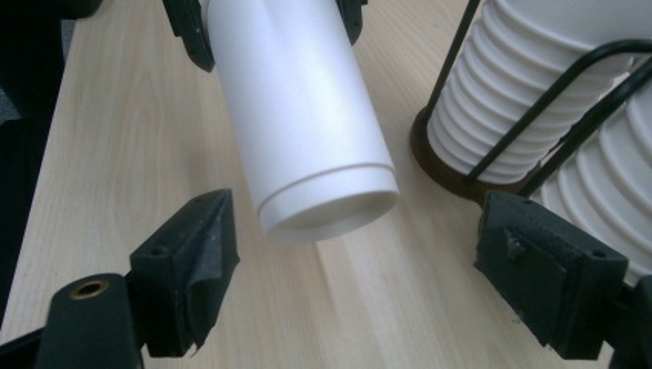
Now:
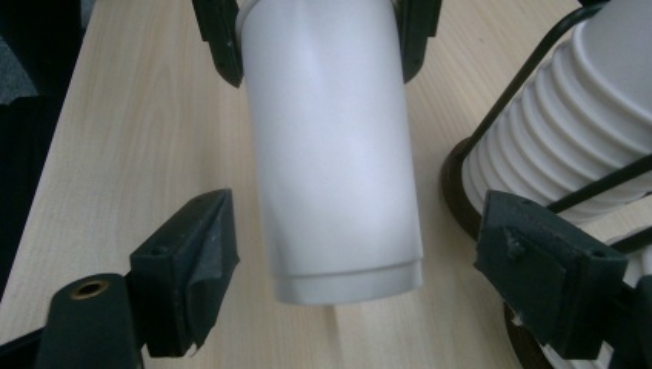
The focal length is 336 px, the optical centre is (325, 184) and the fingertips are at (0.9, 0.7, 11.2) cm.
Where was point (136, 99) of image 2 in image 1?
[122, 101]
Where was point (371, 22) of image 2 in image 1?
out of view
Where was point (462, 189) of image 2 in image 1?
[429, 146]
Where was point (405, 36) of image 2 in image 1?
[342, 4]
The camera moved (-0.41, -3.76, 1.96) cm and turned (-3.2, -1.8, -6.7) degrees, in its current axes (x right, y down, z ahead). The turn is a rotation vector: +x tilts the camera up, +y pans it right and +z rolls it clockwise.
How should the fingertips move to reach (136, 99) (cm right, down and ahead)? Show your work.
In image 1: (122, 101)
Lens distortion: small
With the camera's turn undone = (122, 101) rotated by (3.2, 1.8, 6.7) degrees = (145, 60)
Disparity in y = 60 - 99 = -39 px
Pixels from centre = 60 - 184 = -124 px
Depth = (focal length · move down - pixels from centre · move ahead) / disparity = (336 · (-3.76) - (-124) · 1.96) / (-39) = (-1263.36 - (-243.04)) / (-39) = -1020.32 / (-39) = 26.2 cm
Right of the camera ≈ -14.9 cm
Down from the camera ≈ -6.7 cm
Offset = (right, down, depth) - fingertips = (-14.9, -6.7, 26.2) - (0.9, 0.7, 11.2) = (-15.8, -7.4, 15.0) cm
Between the fingers? no
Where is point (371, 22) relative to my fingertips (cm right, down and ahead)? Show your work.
In image 1: out of view, so can't triangulate
Estimated depth ≈ 11.4 cm
Right of the camera = (x - centre x) · depth / focal length = (371 - 325) · 11.4 / 336 = 1.6 cm
Down from the camera = (y - centre y) · depth / focal length = (22 - 184) · 11.4 / 336 = -5.5 cm
Offset = (right, down, depth) - fingertips = (1.6, -5.5, 11.4) - (0.9, 0.7, 11.2) = (0.7, -6.2, 0.2) cm
Between the fingers? no
